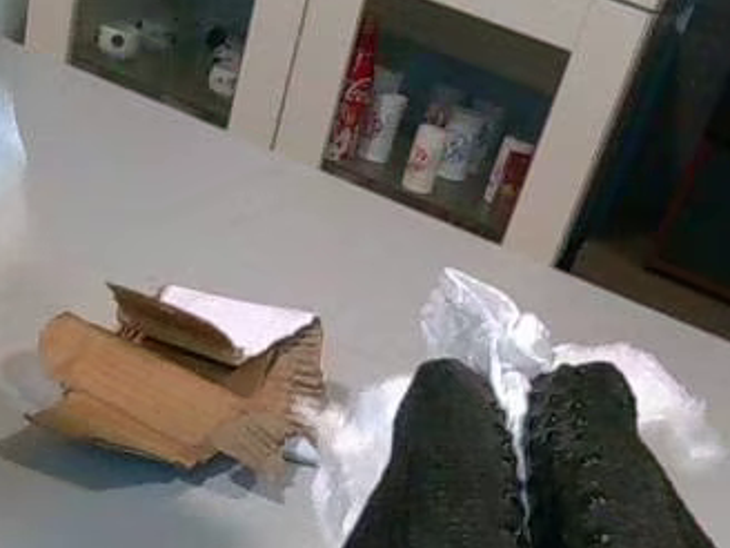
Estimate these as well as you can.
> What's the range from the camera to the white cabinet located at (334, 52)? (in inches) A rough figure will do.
Roughly 41 inches from the viewpoint.
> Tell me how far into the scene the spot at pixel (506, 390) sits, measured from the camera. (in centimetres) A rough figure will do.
10 centimetres or so.
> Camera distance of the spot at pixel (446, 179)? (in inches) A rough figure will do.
It's about 43 inches away.
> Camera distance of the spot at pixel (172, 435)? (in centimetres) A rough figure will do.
About 30 centimetres from the camera.
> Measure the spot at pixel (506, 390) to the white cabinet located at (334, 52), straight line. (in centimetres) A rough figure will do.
They're about 97 centimetres apart.
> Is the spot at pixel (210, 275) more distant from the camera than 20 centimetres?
Yep.
